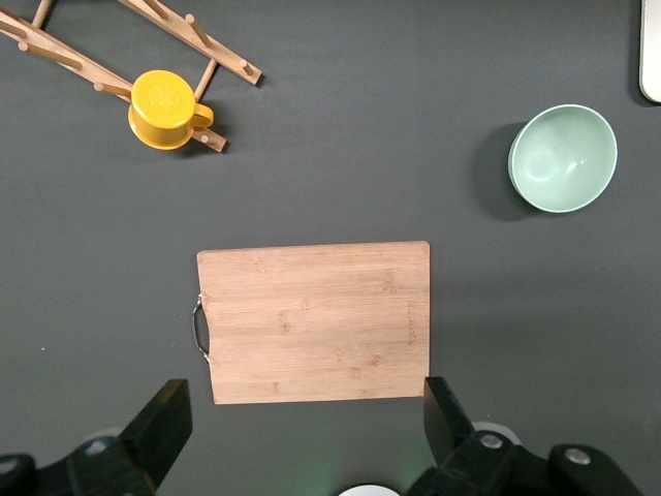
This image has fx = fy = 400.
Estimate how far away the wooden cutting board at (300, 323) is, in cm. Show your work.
Actual span: about 32.5 cm
Opposite edges: (208, 327), (429, 318)
Span in the image = sqrt((429 - 208)^2 + (327 - 318)^2) = 221 px
Distance from the camera = focal length * actual span / span in the image = 400 * 32.5 / 221 = 58.8 cm
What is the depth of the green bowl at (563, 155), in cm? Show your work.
Actual span: about 13.0 cm
Opposite edges: (528, 122), (599, 193)
Span in the image = sqrt((599 - 528)^2 + (193 - 122)^2) = 100 px
Distance from the camera = focal length * actual span / span in the image = 400 * 13.0 / 100 = 52.0 cm
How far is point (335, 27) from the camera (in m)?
0.524
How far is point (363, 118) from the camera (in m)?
0.546
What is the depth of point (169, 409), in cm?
13.2
